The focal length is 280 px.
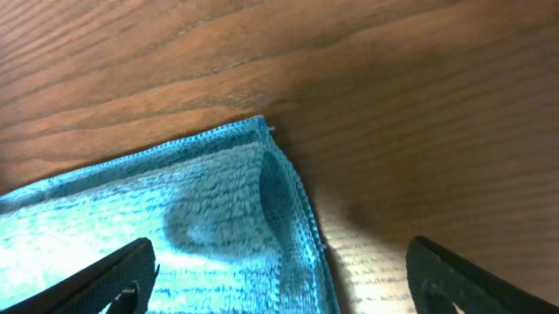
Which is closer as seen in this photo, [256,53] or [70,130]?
[256,53]

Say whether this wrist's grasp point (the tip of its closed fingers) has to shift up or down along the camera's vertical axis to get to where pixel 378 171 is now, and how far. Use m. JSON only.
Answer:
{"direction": "up", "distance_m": 0.029}

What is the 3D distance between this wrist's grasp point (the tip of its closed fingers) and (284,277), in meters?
0.027

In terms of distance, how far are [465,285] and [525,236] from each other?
50 mm

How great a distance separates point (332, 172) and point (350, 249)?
0.032 metres

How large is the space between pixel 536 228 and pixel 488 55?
0.060 meters

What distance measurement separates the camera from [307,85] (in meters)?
0.118

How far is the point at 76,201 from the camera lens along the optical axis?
144 mm

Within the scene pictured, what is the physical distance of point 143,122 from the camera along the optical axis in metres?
0.148

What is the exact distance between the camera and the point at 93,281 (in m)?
0.067

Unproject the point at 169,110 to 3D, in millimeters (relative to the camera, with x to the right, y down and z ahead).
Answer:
(-54, -23, 142)

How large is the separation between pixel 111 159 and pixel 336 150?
0.124 m

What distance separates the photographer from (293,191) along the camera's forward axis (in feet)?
0.383

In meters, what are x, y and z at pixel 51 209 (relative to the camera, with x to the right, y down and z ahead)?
(-0.120, 0.029, 0.149)

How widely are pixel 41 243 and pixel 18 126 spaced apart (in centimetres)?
8.9

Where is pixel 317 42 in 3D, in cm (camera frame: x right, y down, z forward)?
(1.7, -4.7, 11.6)

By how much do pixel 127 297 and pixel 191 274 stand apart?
0.046 meters

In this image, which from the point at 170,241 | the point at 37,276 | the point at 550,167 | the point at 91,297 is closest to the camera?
the point at 91,297

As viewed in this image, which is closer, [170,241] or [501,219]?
[501,219]

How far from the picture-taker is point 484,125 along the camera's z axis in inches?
3.83

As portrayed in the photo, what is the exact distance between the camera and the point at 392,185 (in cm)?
10.8

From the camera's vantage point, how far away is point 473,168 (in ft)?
0.324

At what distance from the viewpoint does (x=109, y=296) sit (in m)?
0.073

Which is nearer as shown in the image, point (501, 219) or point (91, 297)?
point (91, 297)

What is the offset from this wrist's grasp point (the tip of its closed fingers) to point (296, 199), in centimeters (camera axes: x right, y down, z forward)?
(0.8, -1.7, 2.2)

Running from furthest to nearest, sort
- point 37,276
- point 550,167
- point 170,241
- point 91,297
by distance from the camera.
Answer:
point 37,276, point 170,241, point 550,167, point 91,297

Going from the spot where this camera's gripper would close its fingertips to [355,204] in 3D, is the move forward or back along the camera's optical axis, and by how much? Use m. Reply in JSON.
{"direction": "forward", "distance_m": 0.018}
